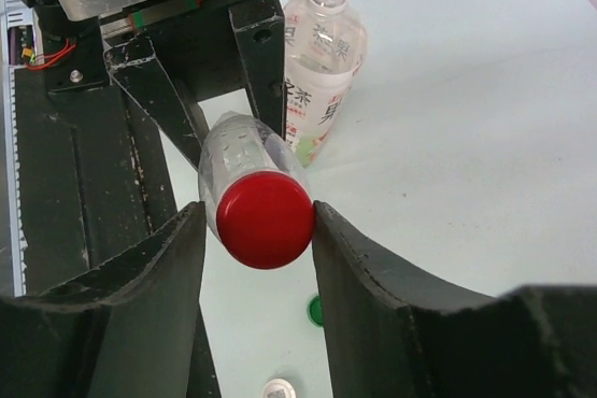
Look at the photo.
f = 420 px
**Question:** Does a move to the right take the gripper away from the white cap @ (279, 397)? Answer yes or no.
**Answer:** no

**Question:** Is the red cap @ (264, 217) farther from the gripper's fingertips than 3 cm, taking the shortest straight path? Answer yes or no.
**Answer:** no

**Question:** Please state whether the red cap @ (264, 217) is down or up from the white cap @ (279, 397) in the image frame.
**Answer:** up

